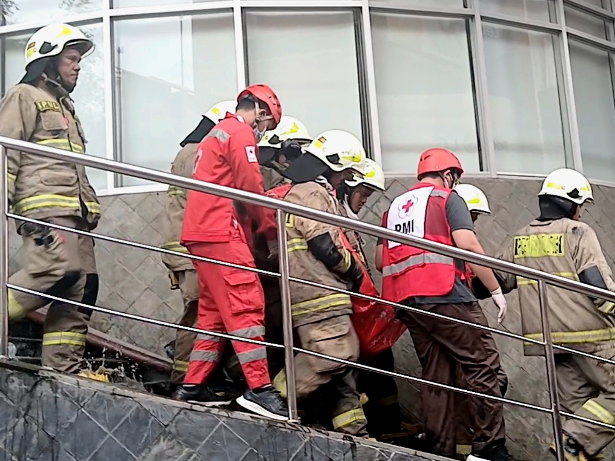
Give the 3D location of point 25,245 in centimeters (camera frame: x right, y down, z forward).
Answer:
(-141, 7, 483)

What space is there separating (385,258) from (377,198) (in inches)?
73.4

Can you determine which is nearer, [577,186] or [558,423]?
[558,423]

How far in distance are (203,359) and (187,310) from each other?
107cm

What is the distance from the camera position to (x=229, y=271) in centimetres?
451

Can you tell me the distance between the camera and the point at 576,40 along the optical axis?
8.50 metres

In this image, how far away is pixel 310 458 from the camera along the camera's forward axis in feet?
13.5

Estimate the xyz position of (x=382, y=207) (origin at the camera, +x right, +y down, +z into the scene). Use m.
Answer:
(0.56, -0.17, 7.18)

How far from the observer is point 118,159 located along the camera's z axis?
7.27m

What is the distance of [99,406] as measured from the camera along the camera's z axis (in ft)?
12.6

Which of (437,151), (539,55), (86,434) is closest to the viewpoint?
(86,434)

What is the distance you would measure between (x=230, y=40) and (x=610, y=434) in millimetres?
4057

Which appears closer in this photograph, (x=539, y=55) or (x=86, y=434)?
(x=86, y=434)

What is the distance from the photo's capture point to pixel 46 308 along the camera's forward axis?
4.88 meters

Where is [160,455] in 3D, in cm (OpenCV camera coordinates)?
(-59, 91, 390)

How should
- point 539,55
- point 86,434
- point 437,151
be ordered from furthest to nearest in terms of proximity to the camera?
point 539,55 → point 437,151 → point 86,434

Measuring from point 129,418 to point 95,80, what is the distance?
4.11 m

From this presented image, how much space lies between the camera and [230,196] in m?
4.22

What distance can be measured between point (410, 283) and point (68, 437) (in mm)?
2064

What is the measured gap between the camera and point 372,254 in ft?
22.7

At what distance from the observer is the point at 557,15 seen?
329 inches

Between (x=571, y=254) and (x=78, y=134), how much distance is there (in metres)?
2.97
